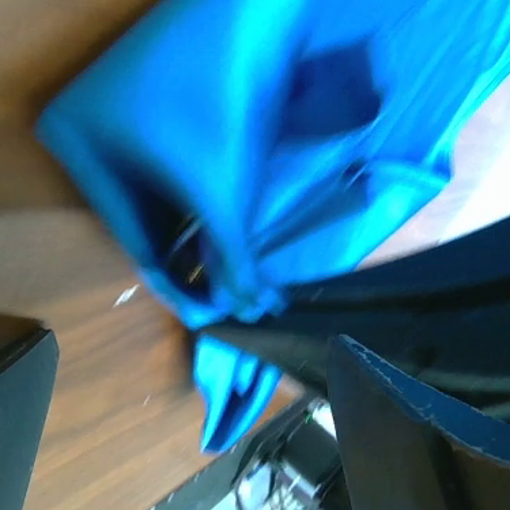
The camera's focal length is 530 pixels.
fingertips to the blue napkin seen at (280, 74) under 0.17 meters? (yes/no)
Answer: yes
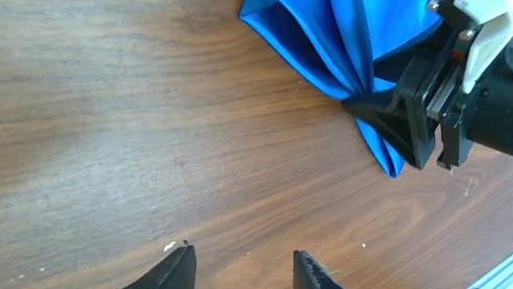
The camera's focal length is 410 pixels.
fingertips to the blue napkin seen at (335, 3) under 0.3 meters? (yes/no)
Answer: yes
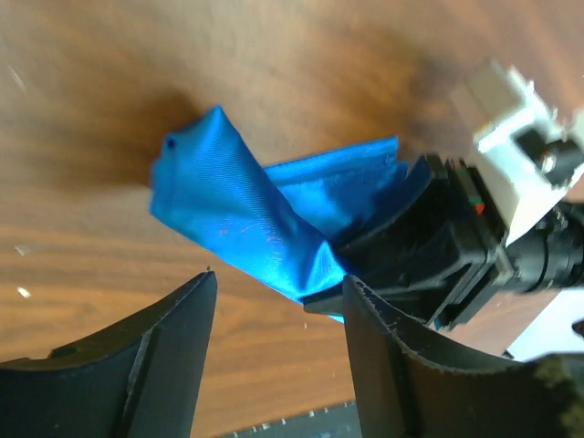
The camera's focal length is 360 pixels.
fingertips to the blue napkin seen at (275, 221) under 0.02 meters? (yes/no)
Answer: no
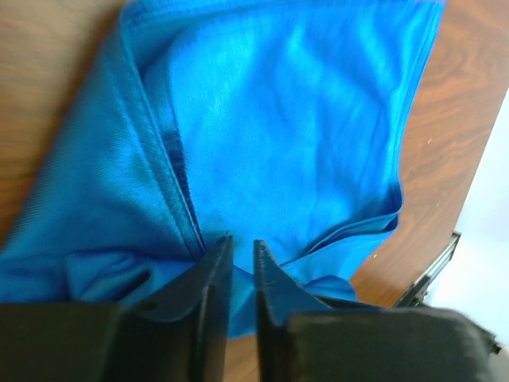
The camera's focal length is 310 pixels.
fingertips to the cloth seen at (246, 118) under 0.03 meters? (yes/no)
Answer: no
